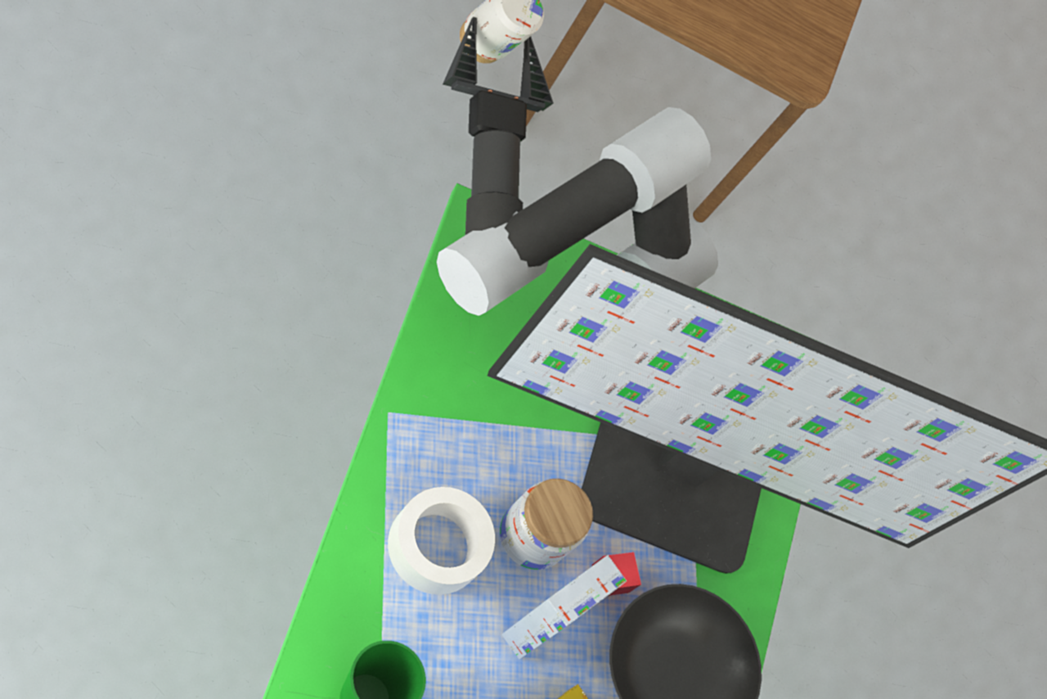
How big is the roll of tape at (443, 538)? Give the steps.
True size ≈ 12.2 cm
Edge pixels: (406, 582), (476, 500)
Size in the image = sqrt((476 - 406)^2 + (582 - 500)^2) = 108 px
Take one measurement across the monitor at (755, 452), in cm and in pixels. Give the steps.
True size ≈ 55.4 cm
Edge pixels: (507, 346), (940, 531)
Size in the image = sqrt((940 - 507)^2 + (531 - 346)^2) = 471 px
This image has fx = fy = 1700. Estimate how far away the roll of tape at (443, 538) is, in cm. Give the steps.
Depth = focal length * true size / size in the image = 1700 * 12.2 / 108 = 192.0 cm
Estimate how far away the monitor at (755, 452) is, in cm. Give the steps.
Depth = focal length * true size / size in the image = 1700 * 55.4 / 471 = 200.0 cm
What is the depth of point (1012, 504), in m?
3.17
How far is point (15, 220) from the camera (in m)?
2.77
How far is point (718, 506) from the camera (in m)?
2.08
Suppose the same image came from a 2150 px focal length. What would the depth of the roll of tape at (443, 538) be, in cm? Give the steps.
Depth = focal length * true size / size in the image = 2150 * 12.2 / 108 = 242.9 cm
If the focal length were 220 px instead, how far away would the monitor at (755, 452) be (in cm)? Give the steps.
Depth = focal length * true size / size in the image = 220 * 55.4 / 471 = 25.9 cm
